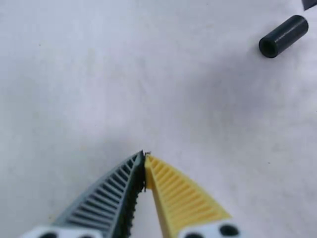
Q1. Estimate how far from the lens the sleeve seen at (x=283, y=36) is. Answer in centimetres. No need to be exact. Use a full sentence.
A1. The depth of the sleeve seen at (x=283, y=36) is 17 cm.

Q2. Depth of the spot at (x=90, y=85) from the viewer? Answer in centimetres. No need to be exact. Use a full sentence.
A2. From where the picture was taken, the spot at (x=90, y=85) is about 18 cm away.

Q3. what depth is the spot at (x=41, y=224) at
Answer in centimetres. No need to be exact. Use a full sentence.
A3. The spot at (x=41, y=224) is at a depth of 15 cm.

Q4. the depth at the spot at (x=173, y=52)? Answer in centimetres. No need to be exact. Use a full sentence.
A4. From the look of it, the spot at (x=173, y=52) is 18 cm from the camera.

